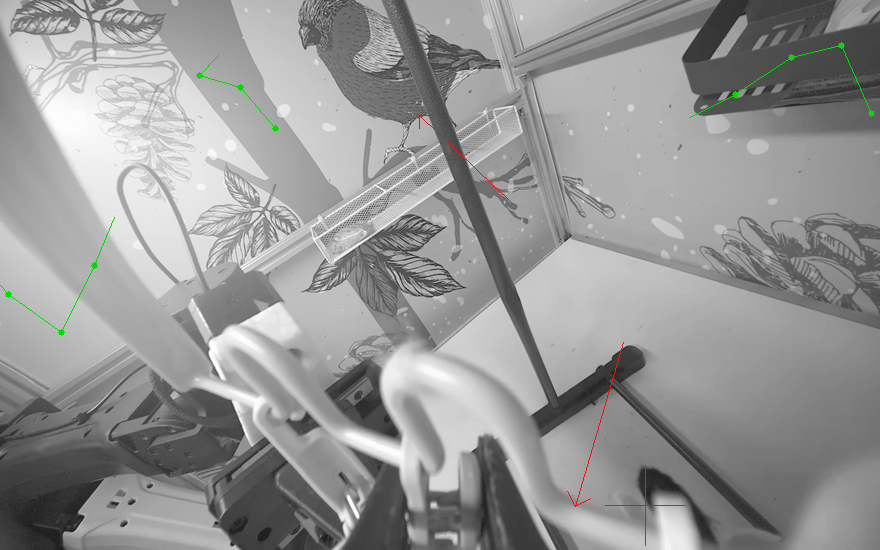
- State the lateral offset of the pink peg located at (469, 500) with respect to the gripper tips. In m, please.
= 0.007 to the right
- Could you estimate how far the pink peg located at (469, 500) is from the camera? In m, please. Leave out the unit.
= 0.077
